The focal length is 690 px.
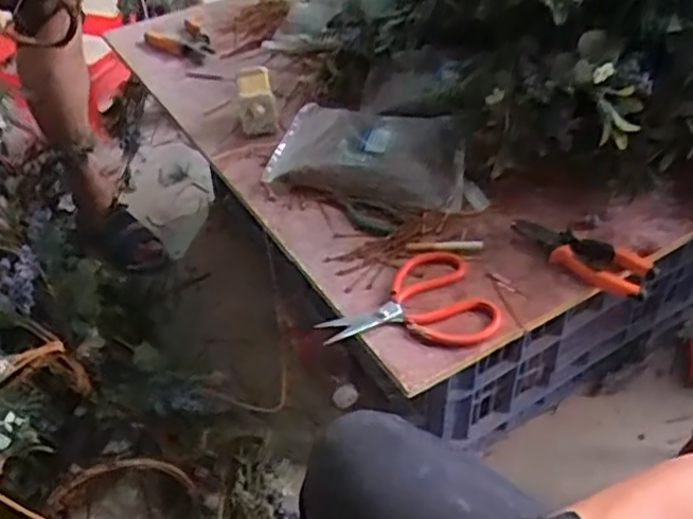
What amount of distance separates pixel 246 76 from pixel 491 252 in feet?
1.282

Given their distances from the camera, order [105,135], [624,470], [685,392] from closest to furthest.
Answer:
[624,470] < [685,392] < [105,135]

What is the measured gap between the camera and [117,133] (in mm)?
1575

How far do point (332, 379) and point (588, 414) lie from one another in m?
0.436

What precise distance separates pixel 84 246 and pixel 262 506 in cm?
70.0

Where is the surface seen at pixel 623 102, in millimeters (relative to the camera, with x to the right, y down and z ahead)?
(292, -166, 730)

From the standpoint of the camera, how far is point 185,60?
3.560 ft

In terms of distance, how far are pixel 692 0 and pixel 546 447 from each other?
2.271 feet

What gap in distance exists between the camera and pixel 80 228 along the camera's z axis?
1.410 meters

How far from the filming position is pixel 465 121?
952 millimetres

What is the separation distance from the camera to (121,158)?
156.6cm

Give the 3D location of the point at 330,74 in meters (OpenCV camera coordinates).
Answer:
(-0.024, -0.267, 0.999)

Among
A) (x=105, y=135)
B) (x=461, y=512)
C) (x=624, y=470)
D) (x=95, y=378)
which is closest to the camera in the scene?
(x=461, y=512)

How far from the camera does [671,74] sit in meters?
0.757

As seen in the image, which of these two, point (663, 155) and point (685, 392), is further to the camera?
point (685, 392)

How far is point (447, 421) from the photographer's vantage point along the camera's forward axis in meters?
1.068

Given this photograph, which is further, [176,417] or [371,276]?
[176,417]

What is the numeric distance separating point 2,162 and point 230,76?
18.69 inches

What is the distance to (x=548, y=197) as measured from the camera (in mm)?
891

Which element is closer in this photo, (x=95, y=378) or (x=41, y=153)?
(x=95, y=378)

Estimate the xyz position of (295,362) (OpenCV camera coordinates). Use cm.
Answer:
(-8.7, 17.5, 117.1)

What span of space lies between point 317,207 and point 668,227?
1.380ft

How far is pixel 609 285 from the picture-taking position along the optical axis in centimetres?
75.2
